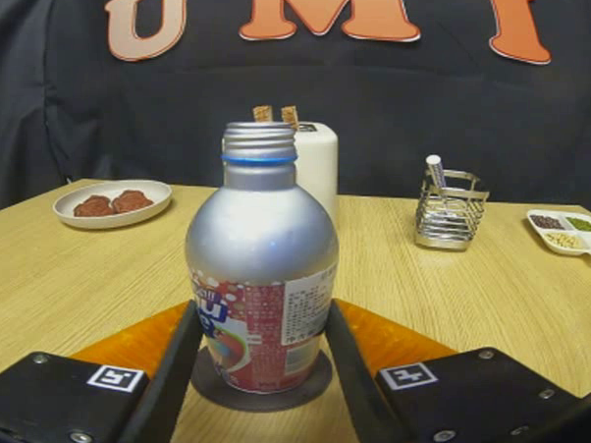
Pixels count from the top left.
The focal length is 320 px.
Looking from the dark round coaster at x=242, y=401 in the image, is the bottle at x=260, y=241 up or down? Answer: Up.
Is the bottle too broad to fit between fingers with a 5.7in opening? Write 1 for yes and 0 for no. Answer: 0
